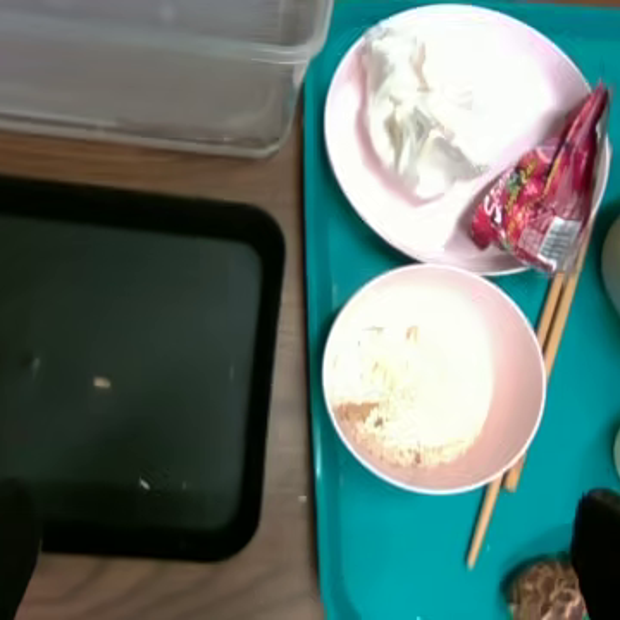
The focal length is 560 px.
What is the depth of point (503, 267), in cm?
34.0
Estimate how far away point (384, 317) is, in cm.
32.0
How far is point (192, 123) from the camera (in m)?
0.34
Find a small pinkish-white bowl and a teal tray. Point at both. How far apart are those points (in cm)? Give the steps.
Small pinkish-white bowl: pixel (407, 285), depth ≈ 31.2 cm
Teal tray: pixel (393, 533), depth ≈ 31.9 cm
Difference in the image plane ≈ 14.1 cm
Depth difference = 31.9 - 31.2 = 0.7 cm
Straight-line distance = √(difference in the image plane² + depth difference²) = √(14.1² + 0.7²) = 14.1 cm
